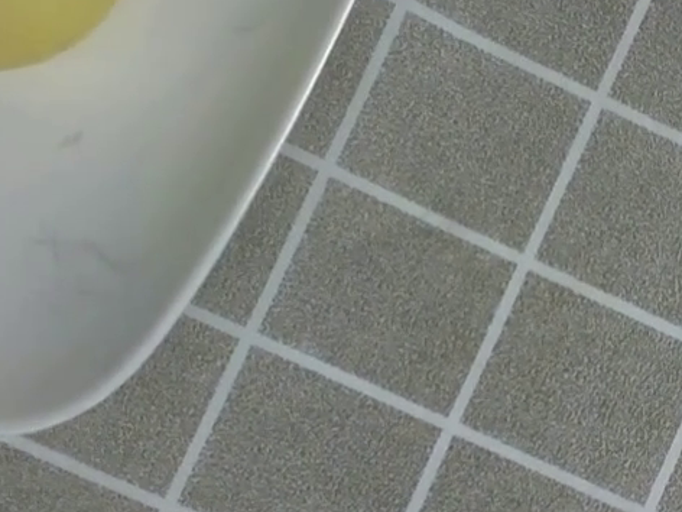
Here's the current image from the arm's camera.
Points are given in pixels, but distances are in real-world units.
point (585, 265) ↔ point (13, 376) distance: 12.3 centimetres
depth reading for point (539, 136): 29.2 centimetres
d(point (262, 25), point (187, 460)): 9.5 centimetres
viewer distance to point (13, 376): 27.5 centimetres
